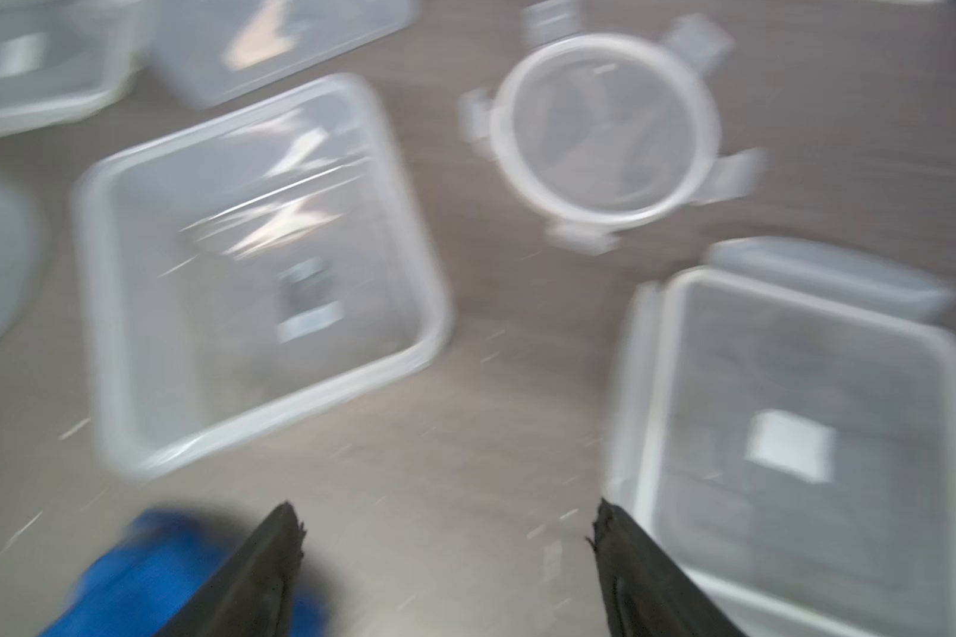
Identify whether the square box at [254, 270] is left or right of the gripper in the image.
Left.
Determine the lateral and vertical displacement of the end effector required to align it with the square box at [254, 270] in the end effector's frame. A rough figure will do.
16 centimeters to the left / 3 centimeters down.
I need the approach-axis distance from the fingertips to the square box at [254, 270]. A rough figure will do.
20 centimeters.
